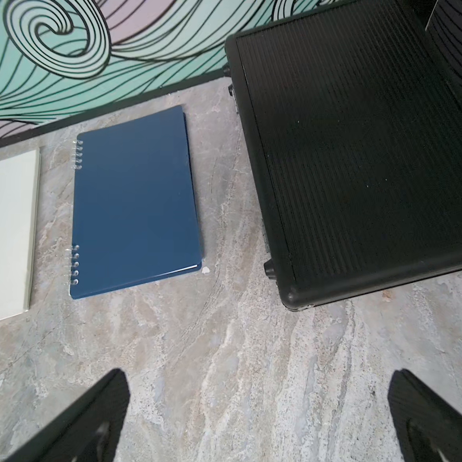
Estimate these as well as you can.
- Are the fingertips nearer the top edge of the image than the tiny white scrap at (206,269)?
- No.
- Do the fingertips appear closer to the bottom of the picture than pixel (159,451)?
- No.
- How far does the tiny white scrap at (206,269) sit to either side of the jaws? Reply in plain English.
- Roughly 2.1 inches to the left for the tiny white scrap at (206,269).
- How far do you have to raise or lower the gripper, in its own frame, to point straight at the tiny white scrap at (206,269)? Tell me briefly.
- Go 3.0 inches down.
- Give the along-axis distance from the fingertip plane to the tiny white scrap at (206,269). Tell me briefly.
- Still 7.2 inches.
